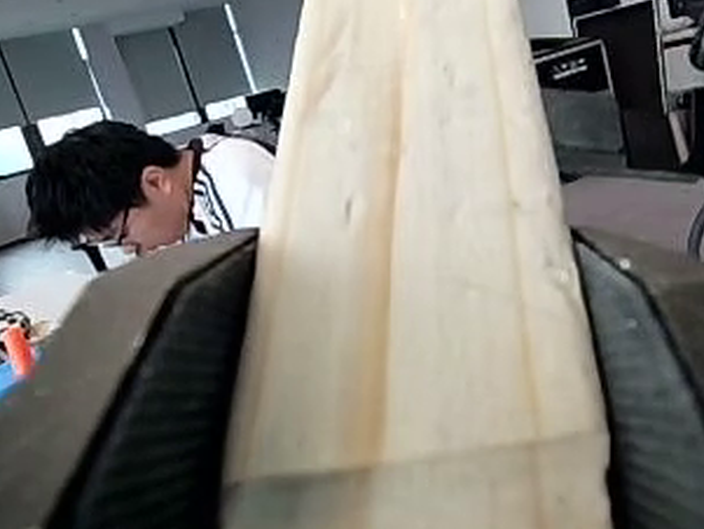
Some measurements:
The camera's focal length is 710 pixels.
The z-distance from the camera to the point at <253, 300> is 8.6 centimeters.
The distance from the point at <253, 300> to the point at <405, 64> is 4.5 centimeters.
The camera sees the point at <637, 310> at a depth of 6.9 centimeters.
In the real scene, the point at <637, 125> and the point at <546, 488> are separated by 15.9 centimeters, point to point.
